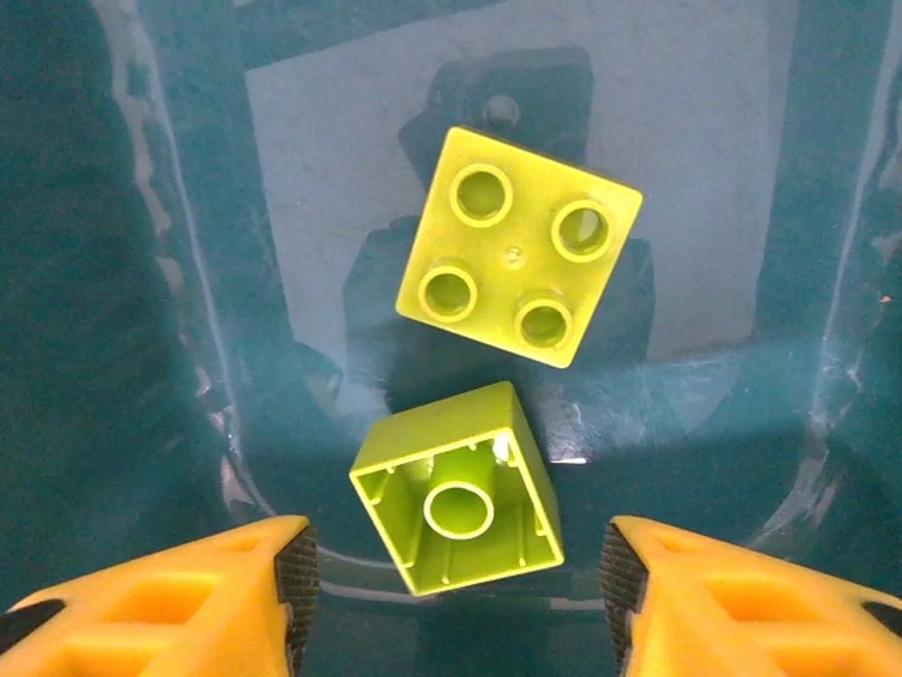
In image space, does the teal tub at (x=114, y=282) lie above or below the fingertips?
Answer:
Above
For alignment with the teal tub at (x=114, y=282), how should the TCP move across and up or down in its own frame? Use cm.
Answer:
Left: 6.3 cm, then up: 3.7 cm
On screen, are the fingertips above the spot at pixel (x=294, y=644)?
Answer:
Yes
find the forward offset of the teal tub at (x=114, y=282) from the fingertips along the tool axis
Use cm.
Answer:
~2.5 cm
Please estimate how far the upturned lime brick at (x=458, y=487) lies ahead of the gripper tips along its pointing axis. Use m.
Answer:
~0.018 m
